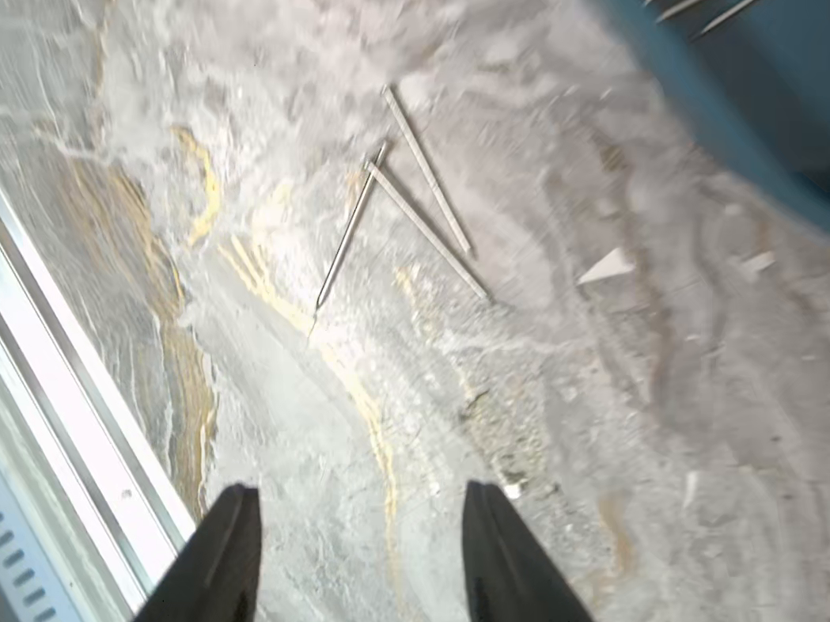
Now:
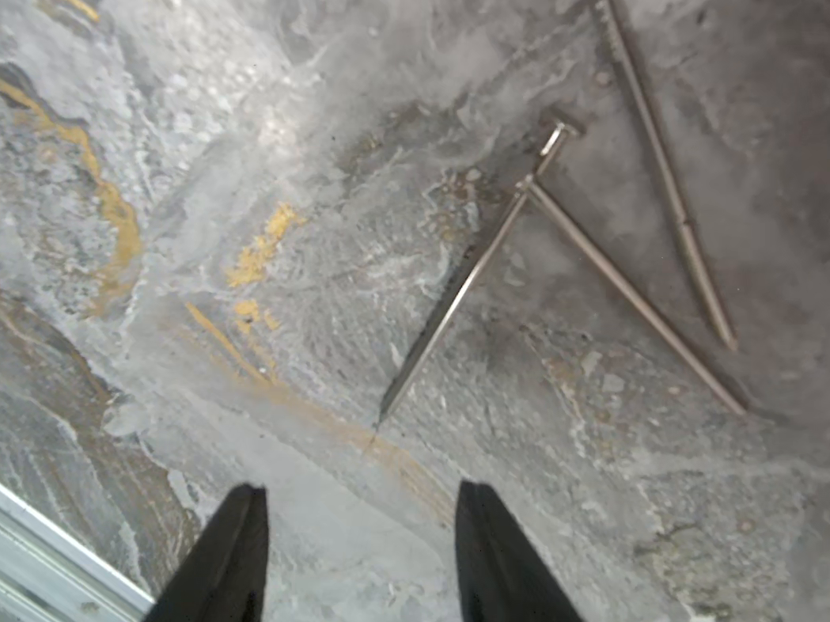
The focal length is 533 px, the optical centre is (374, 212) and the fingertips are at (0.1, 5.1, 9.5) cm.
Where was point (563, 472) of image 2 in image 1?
[411, 349]
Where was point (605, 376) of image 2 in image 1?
[423, 279]
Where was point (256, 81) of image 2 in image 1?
[276, 132]
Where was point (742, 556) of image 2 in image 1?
[519, 421]
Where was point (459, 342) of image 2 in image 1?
[353, 259]
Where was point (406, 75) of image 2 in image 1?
[330, 129]
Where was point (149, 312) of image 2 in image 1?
[214, 243]
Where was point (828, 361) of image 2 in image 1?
[521, 269]
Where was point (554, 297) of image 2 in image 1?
[394, 232]
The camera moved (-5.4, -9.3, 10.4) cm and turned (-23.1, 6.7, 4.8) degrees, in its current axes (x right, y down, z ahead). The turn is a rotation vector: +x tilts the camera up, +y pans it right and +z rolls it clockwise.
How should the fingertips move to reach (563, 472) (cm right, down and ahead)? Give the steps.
Same point in image 1: (411, 349)
Lens distortion: small
Corrected for the turn = (411, 349) rotated by (23.1, -6.7, -4.8) degrees = (350, 130)
Parallax in y = 130 - 472 = -342 px
Pixels from centre = 130 - 212 = -82 px
Depth = (focal length · move down - pixels from centre · move ahead) / parallax = (533 · (-9.3) - (-82) · 10.4) / (-342) = (-4956.9 - (-852.8)) / (-342) = -4104.1 / (-342) = 12.0 cm
Right of the camera ≈ 4.3 cm
Down from the camera ≈ 5.5 cm
Offset = (right, down, depth) - fingertips = (4.3, 5.5, 12.0) - (0.1, 5.1, 9.5) = (4.2, 0.4, 2.5) cm
Between the fingers? no
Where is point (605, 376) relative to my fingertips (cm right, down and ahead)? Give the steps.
Same point in image 1: (423, 279)
Lens distortion: small
Corrected for the turn = (423, 279) rotated by (23.1, -6.7, -4.8) degrees = (357, 58)
Parallax in y = 58 - 376 = -318 px
Pixels from centre = 58 - 212 = -154 px
Depth = (focal length · move down - pixels from centre · move ahead) / parallax = (533 · (-9.3) - (-154) · 10.4) / (-318) = (-4956.9 - (-1601.6)) / (-318) = -3355.3 / (-318) = 10.6 cm
Right of the camera ≈ 4.6 cm
Down from the camera ≈ 3.0 cm
Offset = (right, down, depth) - fingertips = (4.6, 3.0, 10.6) - (0.1, 5.1, 9.5) = (4.5, -2.1, 1.1) cm
Between the fingers? no
